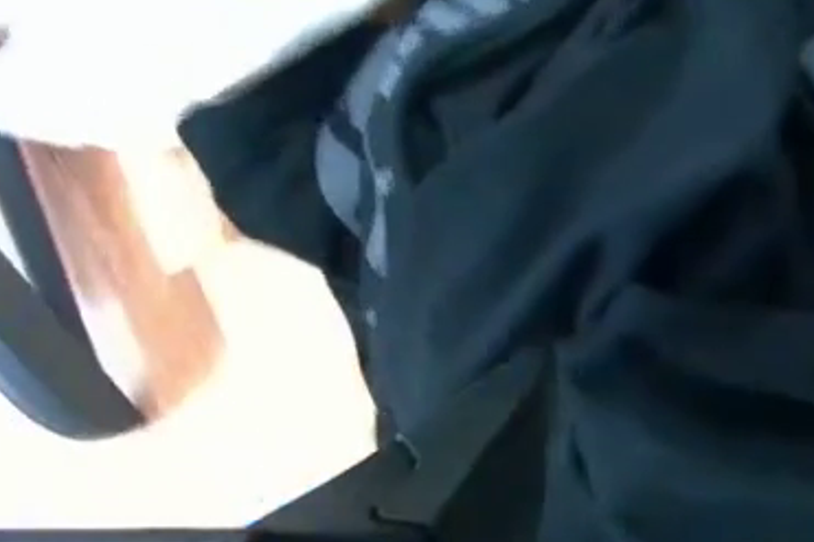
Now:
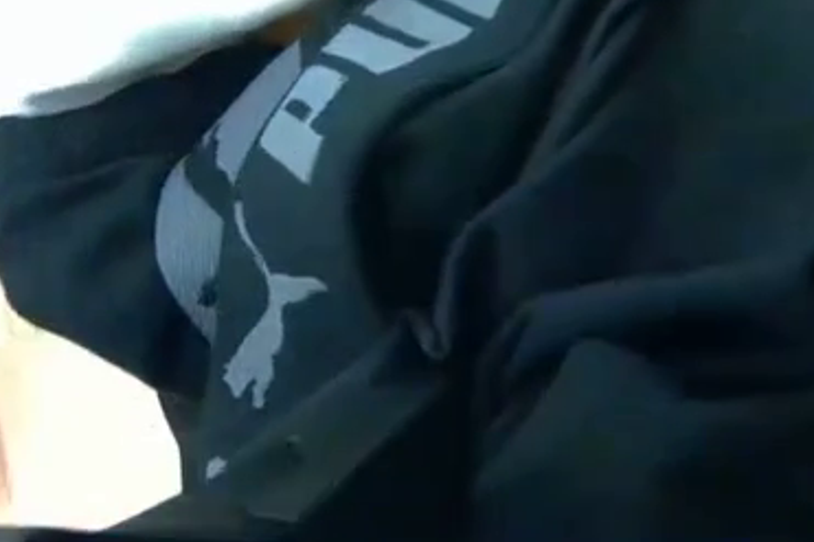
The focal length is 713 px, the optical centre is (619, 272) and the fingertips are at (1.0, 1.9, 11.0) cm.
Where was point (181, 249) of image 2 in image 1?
[336, 189]
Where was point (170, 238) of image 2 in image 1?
[326, 182]
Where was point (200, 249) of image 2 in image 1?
[352, 189]
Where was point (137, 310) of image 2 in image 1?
[315, 228]
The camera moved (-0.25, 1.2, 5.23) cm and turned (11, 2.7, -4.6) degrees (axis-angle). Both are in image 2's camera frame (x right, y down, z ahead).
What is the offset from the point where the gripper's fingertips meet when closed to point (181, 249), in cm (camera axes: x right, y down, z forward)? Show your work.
Match in image 1: (336, 189)
Lens distortion: small
Without the rotation = (336, 189) rotated by (-11, -2.7, 4.6) degrees = (301, 302)
Parallax in x = 301 - 181 = 120 px
Pixels from centre = 301 - 619 = -318 px
Depth = (focal length * move right - pixels from centre * move ahead) / parallax = (713 * (-0.25) - (-318) * 5.23) / 120 = (-178.25 - (-1663.14)) / 120 = 1484.89 / 120 = 12.4 cm
Right of the camera = (x - centre x) * depth / focal length = (181 - 619) * 12.4 / 713 = -7.6 cm
Down from the camera = (y - centre y) * depth / focal length = (249 - 272) * 12.4 / 713 = -0.4 cm
From the fingertips = (right, down, depth) - fingertips = (-7.6, -0.4, 12.4) - (1.0, 1.9, 11.0) = (-8.6, -2.3, 1.4) cm
Would the fingertips close on that exact spot? no
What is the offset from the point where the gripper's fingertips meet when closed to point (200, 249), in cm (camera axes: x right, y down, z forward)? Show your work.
Match in image 1: (352, 189)
Lens distortion: small
Without the rotation = (352, 189) rotated by (-11, -2.7, 4.6) degrees = (317, 303)
Parallax in x = 317 - 200 = 117 px
Pixels from centre = 317 - 619 = -302 px
Depth = (focal length * move right - pixels from centre * move ahead) / parallax = (713 * (-0.25) - (-302) * 5.23) / 117 = (-178.25 - (-1579.46)) / 117 = 1401.21 / 117 = 12.0 cm
Right of the camera = (x - centre x) * depth / focal length = (200 - 619) * 12.0 / 713 = -7.1 cm
Down from the camera = (y - centre y) * depth / focal length = (249 - 272) * 12.0 / 713 = -0.4 cm
From the fingertips = (right, down, depth) - fingertips = (-7.1, -0.4, 12.0) - (1.0, 1.9, 11.0) = (-8.1, -2.3, 1.0) cm
Would the fingertips close on that exact spot? no
